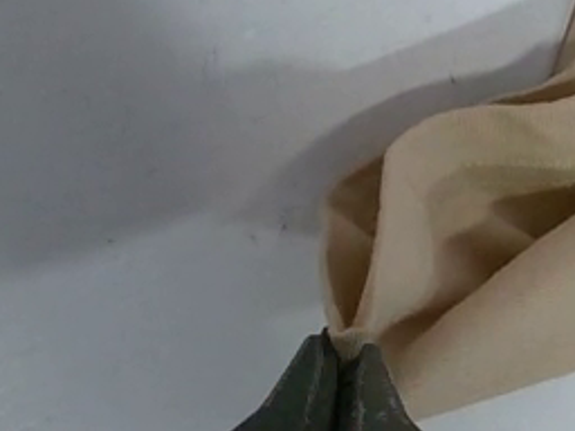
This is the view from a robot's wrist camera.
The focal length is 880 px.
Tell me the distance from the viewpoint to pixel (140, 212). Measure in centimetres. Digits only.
18.2
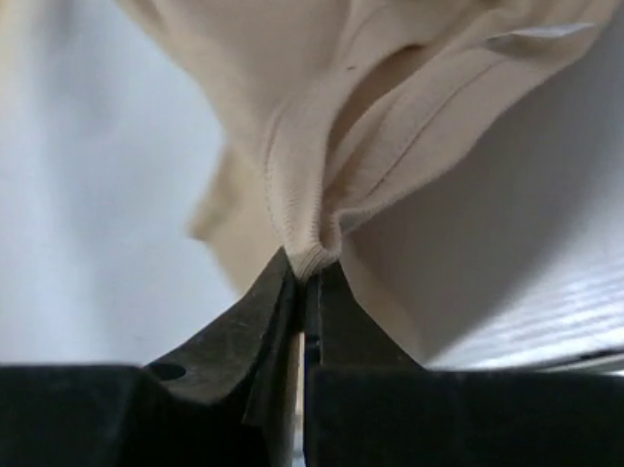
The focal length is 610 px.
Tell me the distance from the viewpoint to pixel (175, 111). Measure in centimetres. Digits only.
43.2
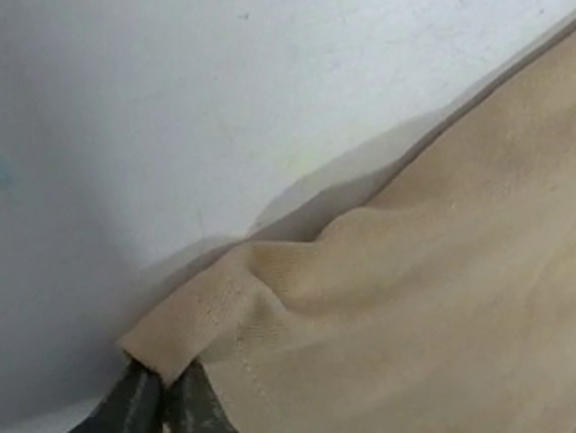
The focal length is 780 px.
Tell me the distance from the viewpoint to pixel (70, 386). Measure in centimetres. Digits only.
14.0
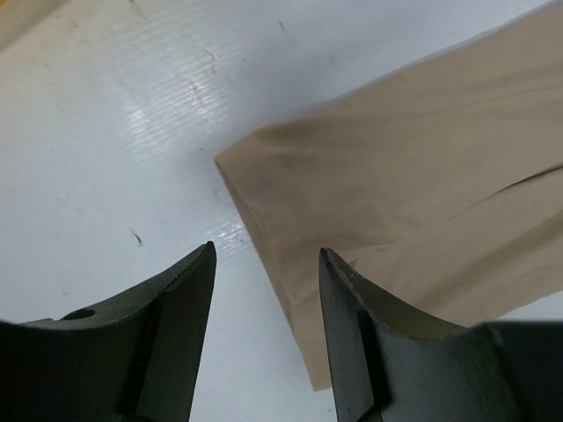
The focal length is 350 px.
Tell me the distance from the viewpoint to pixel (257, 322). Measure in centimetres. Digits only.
27.3
